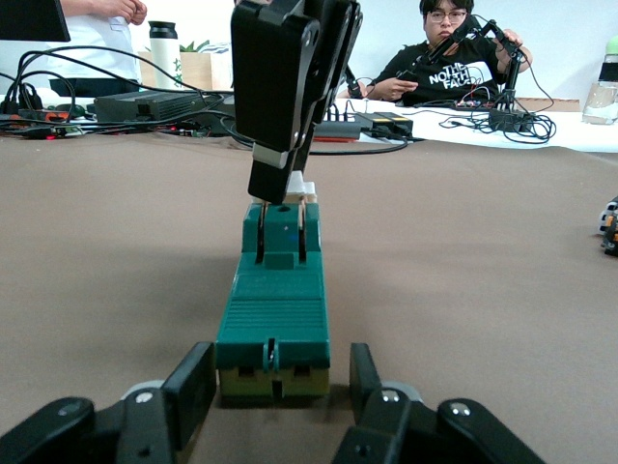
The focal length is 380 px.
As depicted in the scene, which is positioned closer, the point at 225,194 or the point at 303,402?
the point at 303,402

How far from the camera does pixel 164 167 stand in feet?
1.52

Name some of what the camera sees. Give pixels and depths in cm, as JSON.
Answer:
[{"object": "green load switch", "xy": [275, 309], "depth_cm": 15.6}]

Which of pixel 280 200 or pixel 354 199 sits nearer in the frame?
pixel 280 200

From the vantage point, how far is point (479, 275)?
243mm

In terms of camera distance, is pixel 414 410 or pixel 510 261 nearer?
pixel 414 410

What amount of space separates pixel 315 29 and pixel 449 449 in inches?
5.91

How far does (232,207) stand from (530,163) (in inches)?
17.10

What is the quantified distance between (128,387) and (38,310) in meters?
0.09

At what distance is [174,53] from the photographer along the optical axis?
97.1 cm

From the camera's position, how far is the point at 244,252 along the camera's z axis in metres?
0.20

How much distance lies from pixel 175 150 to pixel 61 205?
23.0cm

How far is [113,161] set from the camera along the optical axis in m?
0.48

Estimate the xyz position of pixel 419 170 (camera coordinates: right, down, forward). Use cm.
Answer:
(13.9, -8.5, 48.2)

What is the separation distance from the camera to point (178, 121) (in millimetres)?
624

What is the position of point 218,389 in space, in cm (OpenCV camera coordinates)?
(-3.9, 6.4, 15.5)

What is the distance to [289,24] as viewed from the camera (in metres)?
0.14

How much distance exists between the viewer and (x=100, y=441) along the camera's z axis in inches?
4.00
